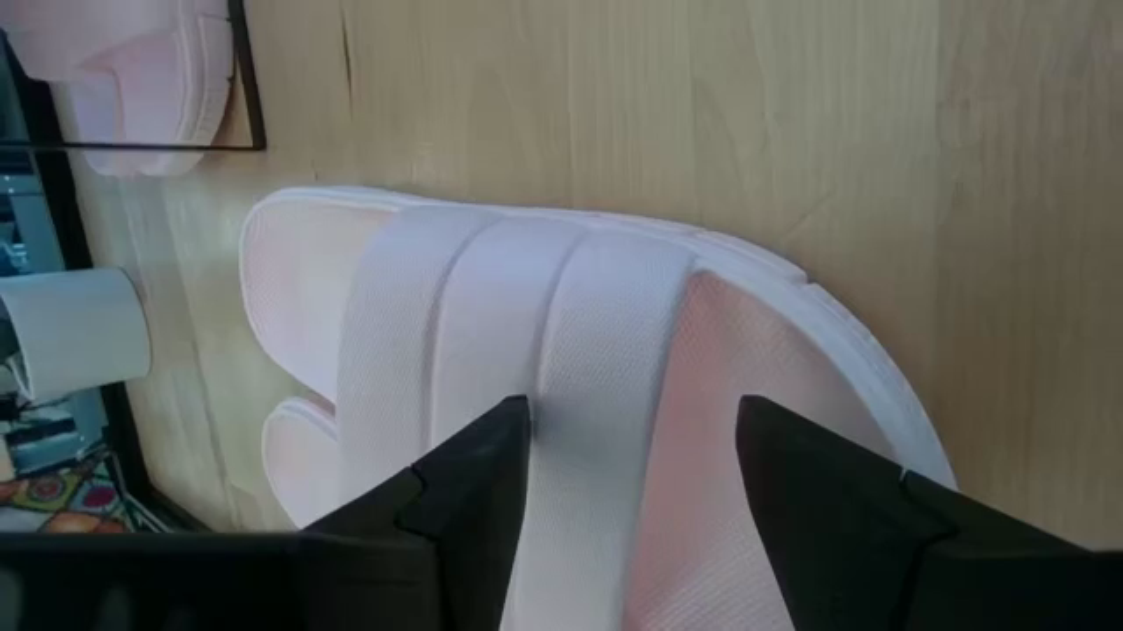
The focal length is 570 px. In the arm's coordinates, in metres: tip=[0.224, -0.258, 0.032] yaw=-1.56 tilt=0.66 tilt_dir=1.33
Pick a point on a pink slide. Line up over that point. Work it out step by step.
Pink slide: at (637, 375)
Going straight down, the gripper lands at: (619, 422)
Gap right in the picture ≈ 0.004 m
Gap up in the picture ≈ 0.010 m
Picture right, in the arm's axes = (cos(yaw), sin(yaw)) = (cos(-1.56), sin(-1.56)) = (0.011, -1.000)
Picture up, in the arm's axes = (-sin(yaw), cos(yaw)) = (1.000, 0.011)
Move = gap right × picture right + gap up × picture up = 0.004 × (0.011, -1.000) + 0.010 × (1.000, 0.011) = (0.010, -0.004) m
Goal = tip + move = (0.224, -0.258) + (0.010, -0.004) = (0.234, -0.262) m
Distance to move = √(0.010² + (-0.004)²) = 0.011 m
Lined up already (within 0.02 m)? 0.011 < 0.02, so yes
